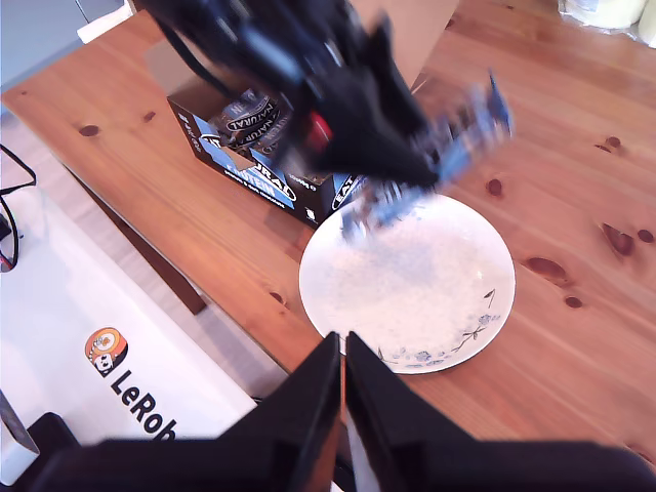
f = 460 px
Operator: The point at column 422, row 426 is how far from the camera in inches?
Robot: 3.2
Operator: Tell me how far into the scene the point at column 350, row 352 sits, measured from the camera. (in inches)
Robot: 4.6
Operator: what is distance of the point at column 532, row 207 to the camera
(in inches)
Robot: 19.5
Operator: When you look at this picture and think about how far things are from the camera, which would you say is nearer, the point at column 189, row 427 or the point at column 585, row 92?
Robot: point at column 189, row 427
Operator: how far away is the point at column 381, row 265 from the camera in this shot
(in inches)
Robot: 18.3
